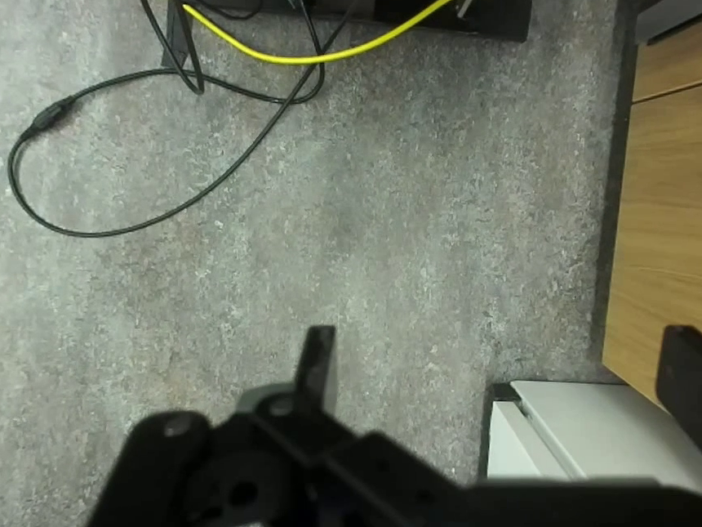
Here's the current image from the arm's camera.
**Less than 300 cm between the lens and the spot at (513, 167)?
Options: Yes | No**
Yes

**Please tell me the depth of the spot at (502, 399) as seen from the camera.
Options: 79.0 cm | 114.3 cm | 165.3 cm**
114.3 cm

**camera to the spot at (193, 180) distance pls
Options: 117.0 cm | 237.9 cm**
117.0 cm

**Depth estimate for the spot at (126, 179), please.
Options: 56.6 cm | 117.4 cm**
117.4 cm

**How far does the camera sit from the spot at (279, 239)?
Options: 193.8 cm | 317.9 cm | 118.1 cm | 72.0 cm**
118.1 cm

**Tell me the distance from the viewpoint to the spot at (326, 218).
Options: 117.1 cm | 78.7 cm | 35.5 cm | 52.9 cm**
117.1 cm

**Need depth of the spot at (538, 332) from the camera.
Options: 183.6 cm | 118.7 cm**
118.7 cm

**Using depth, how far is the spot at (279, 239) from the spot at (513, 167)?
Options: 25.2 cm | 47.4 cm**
47.4 cm

